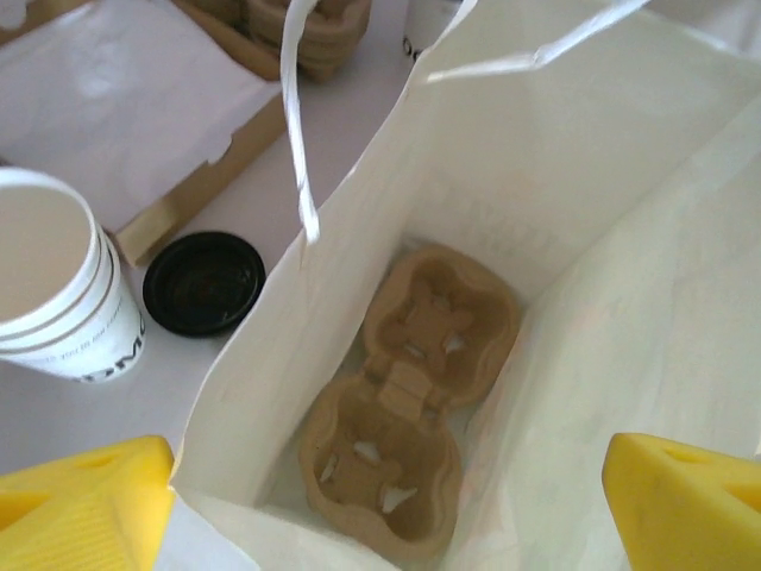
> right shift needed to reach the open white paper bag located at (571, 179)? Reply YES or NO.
YES
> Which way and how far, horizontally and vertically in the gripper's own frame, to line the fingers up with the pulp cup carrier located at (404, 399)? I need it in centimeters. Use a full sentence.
The sideways and vertical offset from the gripper's axis to the pulp cup carrier located at (404, 399) is 1.3cm to the right and 14.0cm down.
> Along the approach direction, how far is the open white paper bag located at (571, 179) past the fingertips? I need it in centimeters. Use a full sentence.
For the fingertips to be even with the open white paper bag located at (571, 179), the arm must advance 17.8cm.
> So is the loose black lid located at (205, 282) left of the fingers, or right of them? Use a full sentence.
In this image, the loose black lid located at (205, 282) sits on the gripper's left.
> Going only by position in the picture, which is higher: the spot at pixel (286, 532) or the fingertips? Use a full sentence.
The fingertips are higher in the picture.
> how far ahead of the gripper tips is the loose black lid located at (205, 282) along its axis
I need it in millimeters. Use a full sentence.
Along the tool axis, the loose black lid located at (205, 282) sits beyond the tool tip by 261mm.
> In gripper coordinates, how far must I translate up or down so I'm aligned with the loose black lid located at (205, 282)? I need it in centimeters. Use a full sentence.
The up/down move of the end effector in its own frame that lines it up with the loose black lid located at (205, 282) is 8.5cm down.
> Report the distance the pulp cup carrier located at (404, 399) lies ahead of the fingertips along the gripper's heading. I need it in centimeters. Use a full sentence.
The approach-axis offset between the TCP and the pulp cup carrier located at (404, 399) is 18.9cm.
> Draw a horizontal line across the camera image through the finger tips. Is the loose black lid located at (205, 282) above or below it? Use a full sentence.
The loose black lid located at (205, 282) appears above the finger tips in the camera image.
